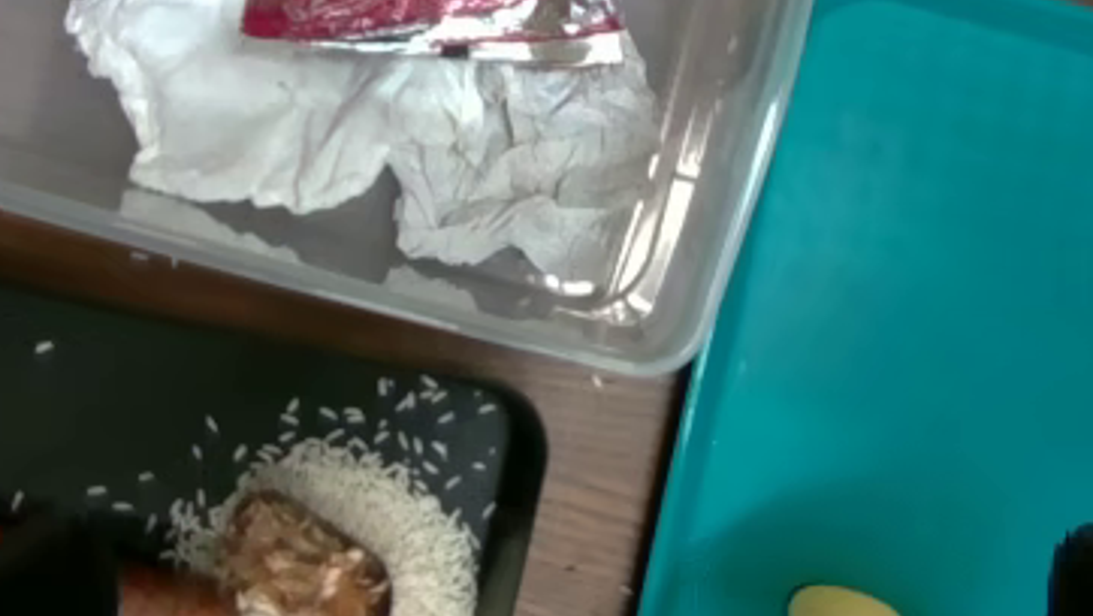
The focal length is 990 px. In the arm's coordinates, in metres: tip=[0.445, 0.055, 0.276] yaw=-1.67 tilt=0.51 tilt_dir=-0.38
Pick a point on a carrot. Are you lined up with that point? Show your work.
Carrot: at (176, 608)
Going straight down, the gripper lands at: (479, 344)
Error right in the picture ≈ -0.102 m
Error up in the picture ≈ -0.098 m
Picture right, in the arm's axes = (cos(yaw), sin(yaw)) = (cos(-1.67), sin(-1.67)) = (-0.099, -0.995)
Picture up, in the arm's axes = (-sin(yaw), cos(yaw)) = (0.995, -0.099)
Move = error right * picture right + error up * picture up = -0.102 * (-0.099, -0.995) + (-0.098) * (0.995, -0.099) = (-0.087, 0.111) m
Goal = tip + move = (0.445, 0.055) + (-0.087, 0.111) = (0.358, 0.166) m
Distance to move = sqrt((-0.087)^2 + 0.111^2) = 0.141 m
Lined up (within 0.02 m)? 0.141 >= 0.02, so no
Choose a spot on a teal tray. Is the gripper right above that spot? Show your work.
Teal tray: at (1076, 318)
Going straight down, the gripper lands at: (479, 344)
Error right in the picture ≈ 0.249 m
Error up in the picture ≈ 0.003 m
Picture right, in the arm's axes = (cos(yaw), sin(yaw)) = (cos(-1.67), sin(-1.67)) = (-0.099, -0.995)
Picture up, in the arm's axes = (-sin(yaw), cos(yaw)) = (0.995, -0.099)
Move = error right * picture right + error up * picture up = 0.249 * (-0.099, -0.995) + 0.003 * (0.995, -0.099) = (-0.022, -0.248) m
Goal = tip + move = (0.445, 0.055) + (-0.022, -0.248) = (0.423, -0.193) m
Distance to move = sqrt((-0.022)^2 + (-0.248)^2) = 0.249 m
Lined up (within 0.02 m)? 0.249 >= 0.02, so no
